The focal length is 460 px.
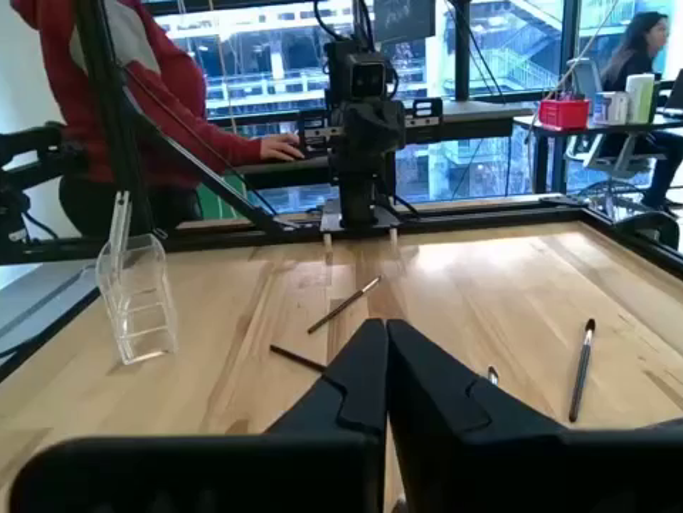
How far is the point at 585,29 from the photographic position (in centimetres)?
330.2

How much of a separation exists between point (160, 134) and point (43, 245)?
304 millimetres

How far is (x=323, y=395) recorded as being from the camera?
0.067 m

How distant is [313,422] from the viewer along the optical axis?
0.196 ft

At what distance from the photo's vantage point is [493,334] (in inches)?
17.77

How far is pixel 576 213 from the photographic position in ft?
2.449

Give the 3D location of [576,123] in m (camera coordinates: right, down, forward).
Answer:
(1.171, -0.661, 2.251)

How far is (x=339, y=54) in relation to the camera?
59.1cm

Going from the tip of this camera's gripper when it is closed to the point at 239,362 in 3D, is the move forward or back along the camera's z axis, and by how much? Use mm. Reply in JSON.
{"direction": "forward", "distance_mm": 332}

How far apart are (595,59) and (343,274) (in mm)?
2762

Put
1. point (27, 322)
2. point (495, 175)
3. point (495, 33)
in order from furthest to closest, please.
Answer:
point (495, 33), point (495, 175), point (27, 322)

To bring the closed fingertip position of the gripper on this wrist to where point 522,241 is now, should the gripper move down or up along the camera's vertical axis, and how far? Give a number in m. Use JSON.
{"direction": "up", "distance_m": 0.041}

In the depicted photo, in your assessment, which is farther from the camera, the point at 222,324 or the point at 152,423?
the point at 222,324

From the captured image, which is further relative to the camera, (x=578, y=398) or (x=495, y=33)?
(x=495, y=33)

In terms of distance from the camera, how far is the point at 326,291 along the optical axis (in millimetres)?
578

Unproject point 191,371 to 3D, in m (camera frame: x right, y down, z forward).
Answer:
(-0.142, 0.109, 0.435)

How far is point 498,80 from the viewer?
3451 mm

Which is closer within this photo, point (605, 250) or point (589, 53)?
point (605, 250)

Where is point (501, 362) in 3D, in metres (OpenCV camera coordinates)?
(0.142, 0.094, 0.405)

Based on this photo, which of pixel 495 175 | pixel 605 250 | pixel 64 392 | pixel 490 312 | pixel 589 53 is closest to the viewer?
pixel 64 392

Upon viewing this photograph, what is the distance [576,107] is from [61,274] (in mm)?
2318

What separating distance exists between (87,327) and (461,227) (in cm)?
56.0

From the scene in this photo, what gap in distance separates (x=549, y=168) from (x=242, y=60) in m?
2.286

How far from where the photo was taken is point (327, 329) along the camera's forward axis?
48.9 centimetres

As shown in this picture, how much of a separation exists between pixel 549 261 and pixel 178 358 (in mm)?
473

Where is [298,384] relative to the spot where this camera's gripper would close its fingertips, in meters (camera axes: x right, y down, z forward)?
(-0.050, 0.093, 0.293)

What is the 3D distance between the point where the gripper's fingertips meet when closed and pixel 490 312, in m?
0.412
